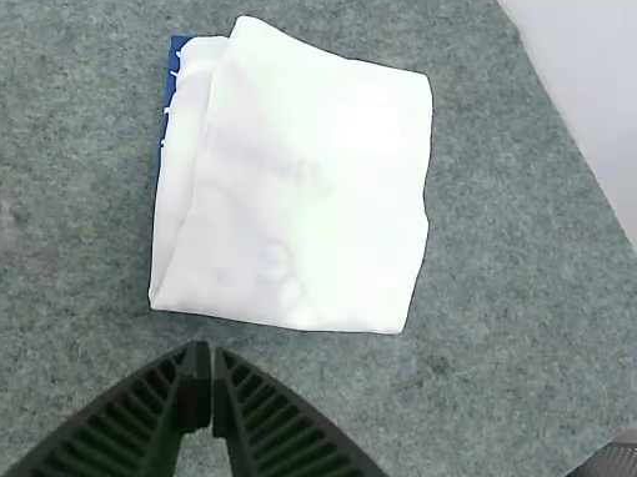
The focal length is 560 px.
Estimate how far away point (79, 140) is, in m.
0.337
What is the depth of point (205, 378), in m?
0.127
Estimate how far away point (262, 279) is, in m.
0.292
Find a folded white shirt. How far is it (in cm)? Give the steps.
Location: (300, 179)
Edge pixels: (281, 327), (307, 45)
Span in the image = √((307 − 281)² + (327 − 45)²) = 283 px
Physical span ≈ 15.9 cm
Depth = focal length × physical span ÷ span in the image = 560 × 15.9 ÷ 283 = 31.5 cm
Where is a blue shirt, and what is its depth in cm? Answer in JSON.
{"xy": [174, 64], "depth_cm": 34.4}
